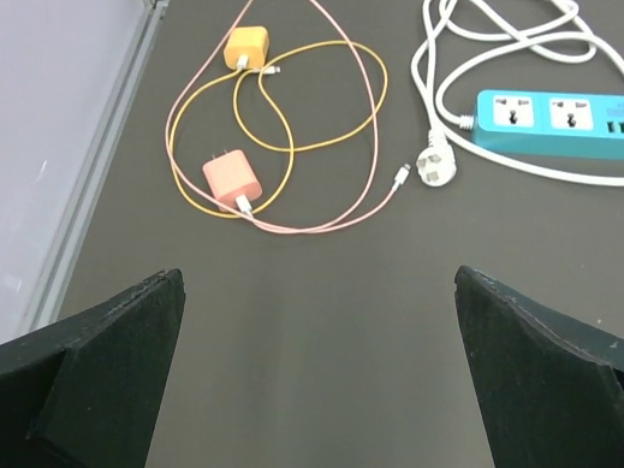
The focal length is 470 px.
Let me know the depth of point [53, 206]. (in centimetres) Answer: 50 cm
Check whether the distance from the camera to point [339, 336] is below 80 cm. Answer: Yes
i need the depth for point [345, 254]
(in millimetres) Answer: 409 mm
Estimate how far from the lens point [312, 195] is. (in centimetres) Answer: 44 cm
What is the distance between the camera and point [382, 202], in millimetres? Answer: 425 mm
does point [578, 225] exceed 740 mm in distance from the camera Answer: No
